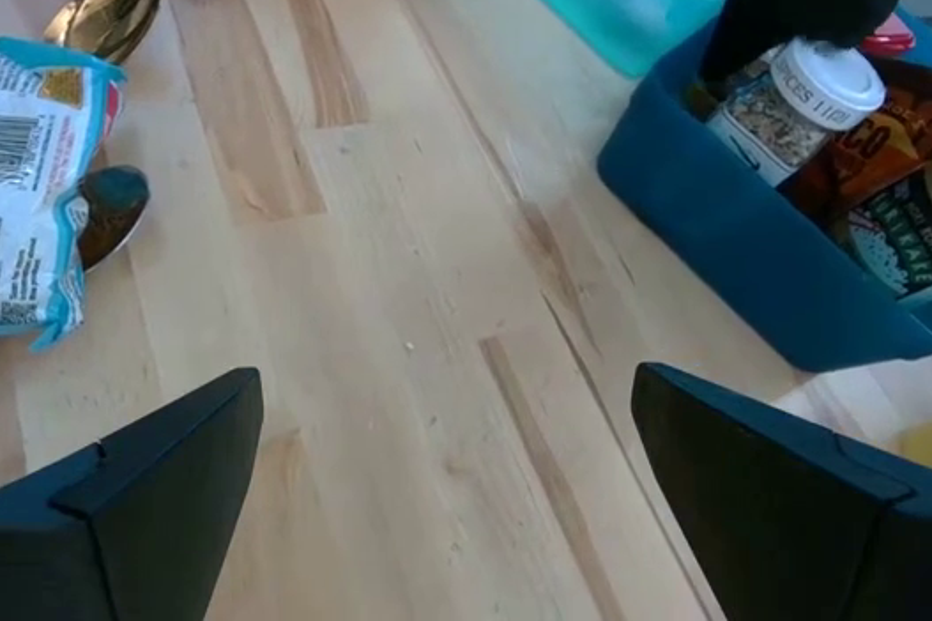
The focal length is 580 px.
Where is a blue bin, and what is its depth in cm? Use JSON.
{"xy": [802, 292], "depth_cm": 27.5}
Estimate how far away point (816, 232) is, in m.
0.255
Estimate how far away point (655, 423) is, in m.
0.099
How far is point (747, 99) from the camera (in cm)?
25.4
